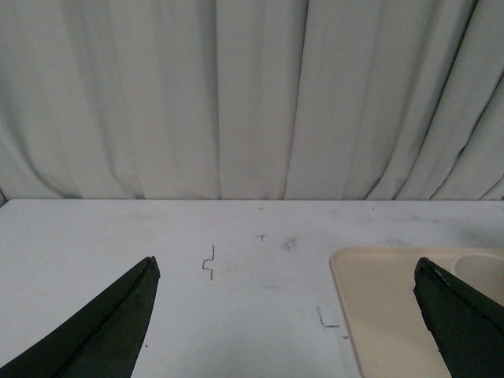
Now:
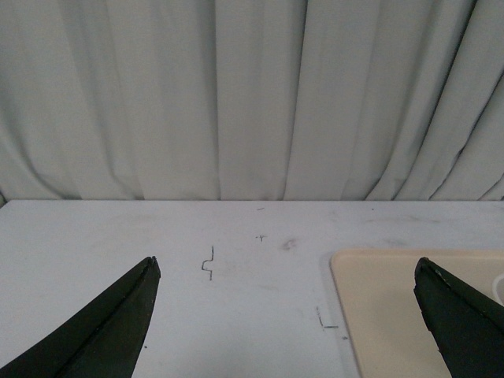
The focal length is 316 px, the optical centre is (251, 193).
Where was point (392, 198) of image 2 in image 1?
[393, 198]
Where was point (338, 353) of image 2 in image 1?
[338, 353]
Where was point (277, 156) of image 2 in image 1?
[278, 155]
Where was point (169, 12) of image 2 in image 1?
[170, 12]
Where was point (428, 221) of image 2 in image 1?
[428, 221]
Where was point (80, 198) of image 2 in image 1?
[81, 197]
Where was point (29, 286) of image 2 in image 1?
[30, 285]
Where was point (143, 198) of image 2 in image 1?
[144, 197]
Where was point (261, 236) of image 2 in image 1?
[262, 235]
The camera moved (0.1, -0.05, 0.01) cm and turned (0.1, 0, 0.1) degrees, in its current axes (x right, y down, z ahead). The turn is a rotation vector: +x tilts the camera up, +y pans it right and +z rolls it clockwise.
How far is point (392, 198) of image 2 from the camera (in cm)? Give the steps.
In image 1: (393, 198)
Lens distortion: small
Corrected for the turn = (393, 198) rotated by (-0.1, 0, -0.1) degrees = (393, 198)
Disparity in x = 393 - 392 = 1 px, too small to triangulate
Depth ≈ 60.4 cm
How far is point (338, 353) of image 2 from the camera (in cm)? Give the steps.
In image 1: (338, 353)
Lens distortion: small
Corrected for the turn = (338, 353) rotated by (-0.1, 0, -0.1) degrees = (338, 354)
Disparity in y = 354 - 353 = 1 px, too small to triangulate
Depth ≈ 33.8 cm
